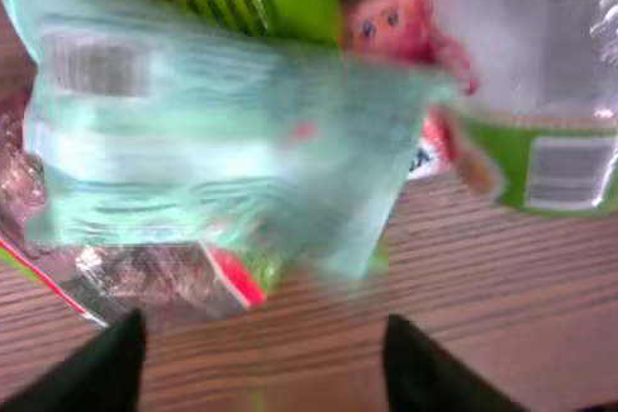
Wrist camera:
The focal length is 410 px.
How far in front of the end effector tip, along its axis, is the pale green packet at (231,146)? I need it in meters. Looks like 0.037 meters.
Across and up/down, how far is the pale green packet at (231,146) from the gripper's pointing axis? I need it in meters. Shift 0.009 meters to the left and 0.033 meters up.
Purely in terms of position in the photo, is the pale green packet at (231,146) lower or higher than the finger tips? The pale green packet at (231,146) is higher in the photo.
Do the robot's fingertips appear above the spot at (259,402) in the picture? Yes.
